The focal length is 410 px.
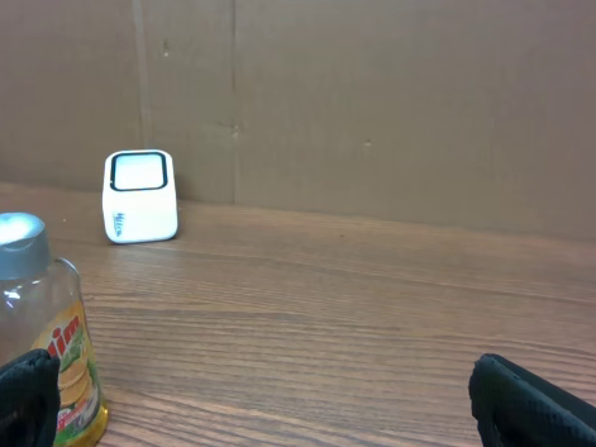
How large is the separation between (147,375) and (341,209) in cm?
39.2

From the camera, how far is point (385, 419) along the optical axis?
306 mm

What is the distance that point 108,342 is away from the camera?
355 mm

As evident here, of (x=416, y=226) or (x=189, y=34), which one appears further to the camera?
(x=416, y=226)

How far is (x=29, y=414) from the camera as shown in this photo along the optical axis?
3.19 inches

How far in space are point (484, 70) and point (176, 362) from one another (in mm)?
500

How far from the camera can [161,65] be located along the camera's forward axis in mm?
576

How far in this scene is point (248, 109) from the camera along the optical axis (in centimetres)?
58.9

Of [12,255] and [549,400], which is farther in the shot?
[12,255]

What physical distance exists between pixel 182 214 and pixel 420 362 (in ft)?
1.289

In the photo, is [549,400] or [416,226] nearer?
[549,400]

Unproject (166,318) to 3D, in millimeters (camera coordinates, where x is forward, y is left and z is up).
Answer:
(389, 127, -92)

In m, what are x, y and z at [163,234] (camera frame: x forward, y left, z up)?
(0.520, 0.173, -0.015)

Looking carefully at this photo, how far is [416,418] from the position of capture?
309 mm

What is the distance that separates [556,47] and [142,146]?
0.579m

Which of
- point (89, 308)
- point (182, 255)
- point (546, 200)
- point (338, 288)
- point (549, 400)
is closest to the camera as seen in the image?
point (549, 400)

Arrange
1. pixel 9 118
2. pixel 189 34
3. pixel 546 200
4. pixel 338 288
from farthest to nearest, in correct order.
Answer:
pixel 9 118 > pixel 546 200 > pixel 189 34 > pixel 338 288

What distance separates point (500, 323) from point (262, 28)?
17.86 inches

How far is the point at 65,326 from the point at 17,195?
1.739 ft

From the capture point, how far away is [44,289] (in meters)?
0.210

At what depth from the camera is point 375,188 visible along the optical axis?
0.616 m

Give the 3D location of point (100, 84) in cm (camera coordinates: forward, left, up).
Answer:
(59.9, 29.8, 21.0)

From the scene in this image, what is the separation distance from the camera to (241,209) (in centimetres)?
63.2
